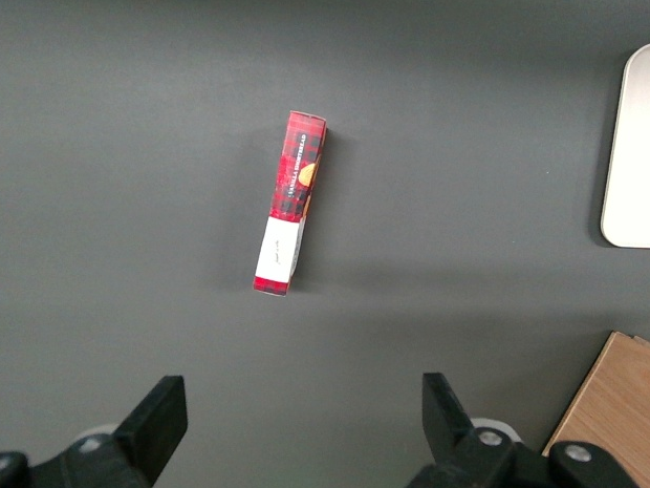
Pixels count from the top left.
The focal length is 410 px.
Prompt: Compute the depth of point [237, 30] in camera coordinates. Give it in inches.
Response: 19.9 in.

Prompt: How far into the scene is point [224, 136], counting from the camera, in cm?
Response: 52.7 cm.

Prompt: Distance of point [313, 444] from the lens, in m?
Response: 0.614 m.

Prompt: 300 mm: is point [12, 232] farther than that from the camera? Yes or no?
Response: Yes.

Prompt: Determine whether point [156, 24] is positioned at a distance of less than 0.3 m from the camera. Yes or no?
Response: No.

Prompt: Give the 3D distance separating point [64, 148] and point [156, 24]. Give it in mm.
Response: 198 mm.

